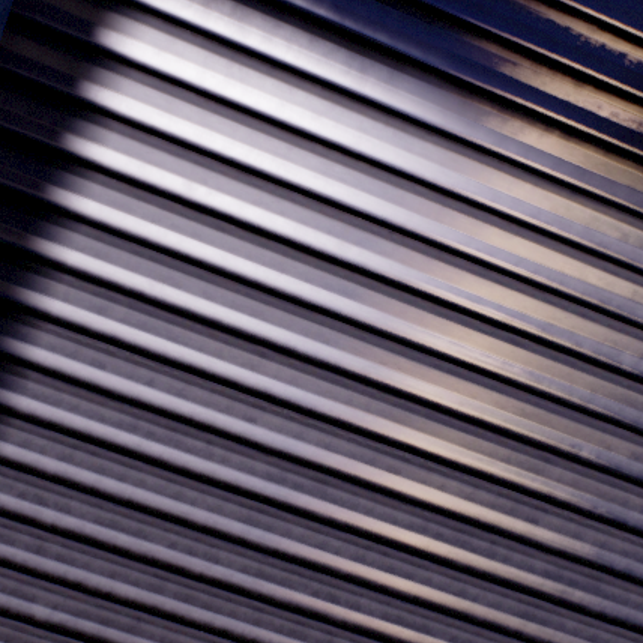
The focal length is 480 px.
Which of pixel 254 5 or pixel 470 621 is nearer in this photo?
pixel 254 5

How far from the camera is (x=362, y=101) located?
124cm

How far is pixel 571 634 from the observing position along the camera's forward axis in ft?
4.50

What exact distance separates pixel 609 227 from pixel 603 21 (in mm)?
526

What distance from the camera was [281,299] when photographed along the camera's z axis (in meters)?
1.28

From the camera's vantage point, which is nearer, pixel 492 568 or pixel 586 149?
pixel 586 149

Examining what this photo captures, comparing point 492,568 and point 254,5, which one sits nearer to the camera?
point 254,5

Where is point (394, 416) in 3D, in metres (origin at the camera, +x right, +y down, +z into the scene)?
(0.20, 0.26, 1.31)

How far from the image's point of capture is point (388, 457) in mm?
1319

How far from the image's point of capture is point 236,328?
1.28 meters

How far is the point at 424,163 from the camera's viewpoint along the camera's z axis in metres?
1.26

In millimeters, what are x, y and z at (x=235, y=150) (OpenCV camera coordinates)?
(-221, -436, 1249)

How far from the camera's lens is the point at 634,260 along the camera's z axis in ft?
4.23

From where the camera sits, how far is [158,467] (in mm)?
1311

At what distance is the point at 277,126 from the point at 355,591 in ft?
4.22

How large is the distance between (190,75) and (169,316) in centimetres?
61

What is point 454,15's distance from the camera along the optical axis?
1.23 metres

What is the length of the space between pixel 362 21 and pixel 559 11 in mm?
509

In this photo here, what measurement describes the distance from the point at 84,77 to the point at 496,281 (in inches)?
46.4

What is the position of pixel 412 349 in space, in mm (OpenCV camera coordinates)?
(248, 77, 1297)

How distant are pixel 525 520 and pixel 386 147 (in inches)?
43.2
